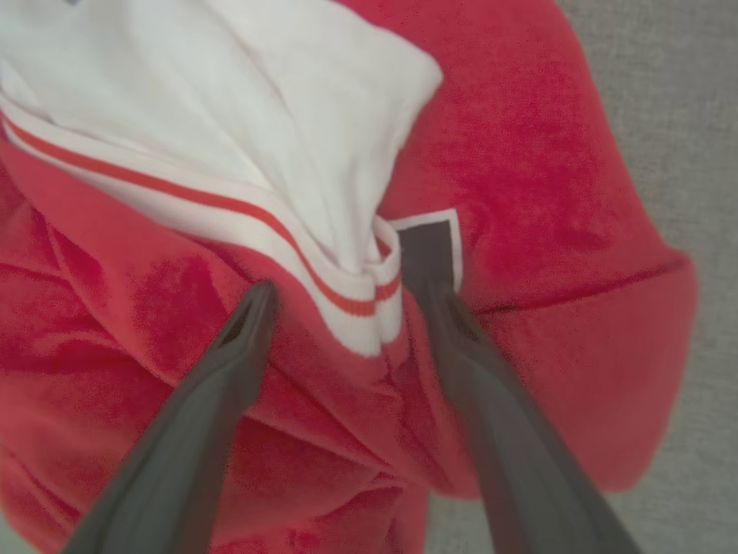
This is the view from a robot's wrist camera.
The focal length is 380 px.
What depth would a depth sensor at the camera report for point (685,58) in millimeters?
About 103 millimetres
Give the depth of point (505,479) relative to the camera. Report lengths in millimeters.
About 60 millimetres
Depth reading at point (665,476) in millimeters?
About 113 millimetres
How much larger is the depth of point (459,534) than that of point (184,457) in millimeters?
About 65 millimetres
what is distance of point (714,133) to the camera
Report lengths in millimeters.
About 103 millimetres
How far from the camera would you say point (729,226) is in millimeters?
About 104 millimetres
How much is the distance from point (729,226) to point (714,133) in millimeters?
About 27 millimetres
